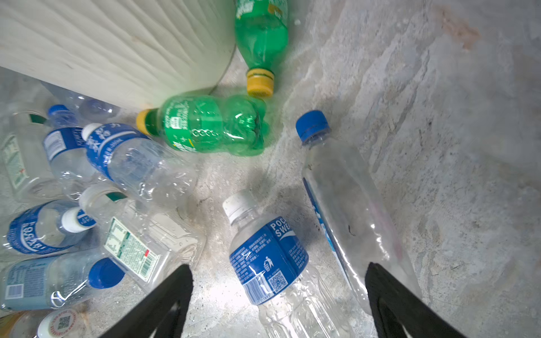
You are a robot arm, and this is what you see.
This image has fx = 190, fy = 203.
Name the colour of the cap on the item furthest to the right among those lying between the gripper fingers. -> Blue
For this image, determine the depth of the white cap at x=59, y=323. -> 23.8 centimeters.
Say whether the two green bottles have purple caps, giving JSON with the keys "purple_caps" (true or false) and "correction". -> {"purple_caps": false, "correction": "The caps on the green bottles are yellow-orange."}
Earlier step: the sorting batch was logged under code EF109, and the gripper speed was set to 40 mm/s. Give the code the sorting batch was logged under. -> The sorting batch was logged under code EF109.
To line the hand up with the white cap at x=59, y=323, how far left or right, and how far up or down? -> Left 27.2 centimeters, down 18.4 centimeters.
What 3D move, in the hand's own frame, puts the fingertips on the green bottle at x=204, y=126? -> Left 7.1 centimeters, up 3.6 centimeters, forward 12.6 centimeters.
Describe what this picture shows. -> Clear and green plastic bottles lie on a grey marbled surface beside a white ribbed object, with two dark gripper fingers at the bottom edge.
